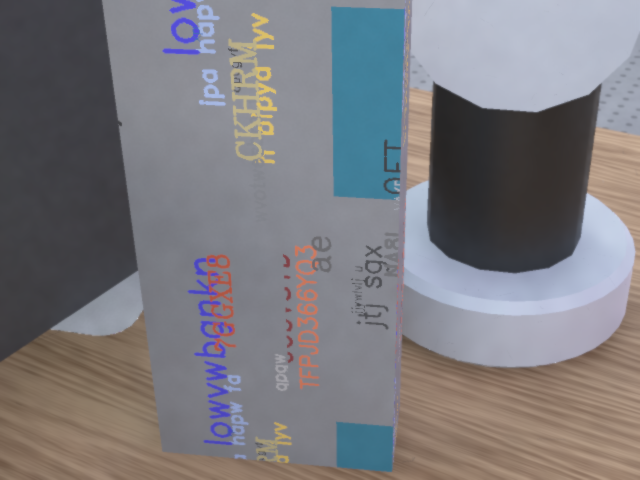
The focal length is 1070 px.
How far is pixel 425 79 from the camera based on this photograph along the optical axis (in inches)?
87.00

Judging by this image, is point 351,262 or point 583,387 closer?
point 351,262

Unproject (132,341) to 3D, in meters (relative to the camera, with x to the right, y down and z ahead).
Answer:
(-0.083, 0.045, 0.475)

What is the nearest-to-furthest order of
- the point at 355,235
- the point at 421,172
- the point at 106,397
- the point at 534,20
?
the point at 355,235, the point at 534,20, the point at 106,397, the point at 421,172

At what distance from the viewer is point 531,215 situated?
17.26 inches

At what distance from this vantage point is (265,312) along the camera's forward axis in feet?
1.219

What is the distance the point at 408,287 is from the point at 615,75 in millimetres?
1882

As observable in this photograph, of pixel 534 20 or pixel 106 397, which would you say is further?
pixel 106 397

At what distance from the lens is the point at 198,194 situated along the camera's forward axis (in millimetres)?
349

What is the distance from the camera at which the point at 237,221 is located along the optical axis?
0.352 metres

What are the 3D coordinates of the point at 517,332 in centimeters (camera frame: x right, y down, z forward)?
(8.1, 3.8, 44.0)

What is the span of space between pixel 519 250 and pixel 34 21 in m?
0.216

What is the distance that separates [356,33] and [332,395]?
13.9 cm

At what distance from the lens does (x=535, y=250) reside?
17.67 inches

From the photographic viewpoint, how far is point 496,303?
437 millimetres

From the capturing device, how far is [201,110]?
13.06 inches

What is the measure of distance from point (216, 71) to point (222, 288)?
0.265 ft

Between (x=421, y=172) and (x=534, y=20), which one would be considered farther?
(x=421, y=172)

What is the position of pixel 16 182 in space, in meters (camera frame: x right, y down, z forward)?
(-0.124, -0.024, 0.439)

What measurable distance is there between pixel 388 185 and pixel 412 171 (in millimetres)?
264

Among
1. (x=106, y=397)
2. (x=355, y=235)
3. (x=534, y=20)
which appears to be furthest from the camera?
(x=106, y=397)

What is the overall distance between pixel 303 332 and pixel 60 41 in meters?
0.162

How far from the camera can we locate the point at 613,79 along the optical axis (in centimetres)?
219.4
